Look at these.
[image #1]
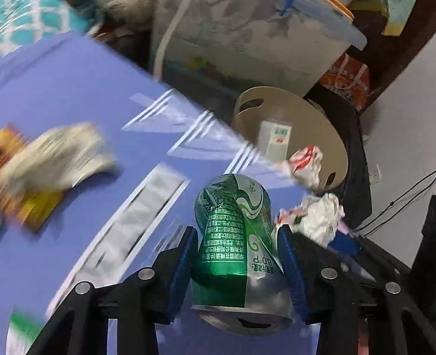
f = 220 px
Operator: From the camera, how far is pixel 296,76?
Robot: I'd say 16.2 inches.
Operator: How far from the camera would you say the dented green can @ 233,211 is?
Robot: Its depth is about 4.5 inches.
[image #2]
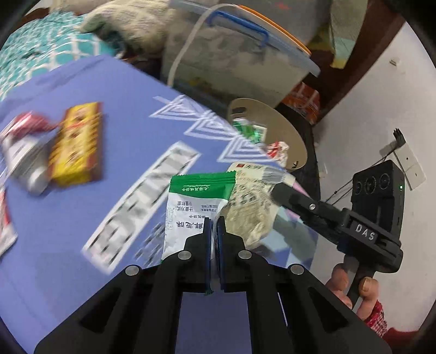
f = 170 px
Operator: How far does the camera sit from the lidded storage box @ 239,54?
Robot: Depth: 13.4 inches.
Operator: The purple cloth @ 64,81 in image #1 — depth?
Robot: Roughly 9.3 inches from the viewpoint.
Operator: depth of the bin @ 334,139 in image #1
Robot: Roughly 14.7 inches.
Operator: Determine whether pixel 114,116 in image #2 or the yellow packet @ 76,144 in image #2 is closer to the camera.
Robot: The yellow packet @ 76,144 in image #2 is closer to the camera.
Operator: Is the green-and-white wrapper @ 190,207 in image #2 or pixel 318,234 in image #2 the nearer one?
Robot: The nearer one is the green-and-white wrapper @ 190,207 in image #2.
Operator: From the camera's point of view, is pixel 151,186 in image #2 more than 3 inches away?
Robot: yep
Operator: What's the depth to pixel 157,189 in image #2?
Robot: About 6.6 inches.
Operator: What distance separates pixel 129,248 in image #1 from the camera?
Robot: Its depth is about 6.3 inches.
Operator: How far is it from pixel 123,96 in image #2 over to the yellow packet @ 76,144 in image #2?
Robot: I'd say 5.5 inches.
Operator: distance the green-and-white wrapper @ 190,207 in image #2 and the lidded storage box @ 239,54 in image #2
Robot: The distance is about 16.8 inches.
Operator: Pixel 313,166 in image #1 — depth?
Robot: The depth is 14.0 inches.
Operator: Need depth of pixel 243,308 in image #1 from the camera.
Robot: Looks like 3.2 inches.
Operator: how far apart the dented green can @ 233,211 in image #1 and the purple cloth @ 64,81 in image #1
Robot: Roughly 11.9 inches.
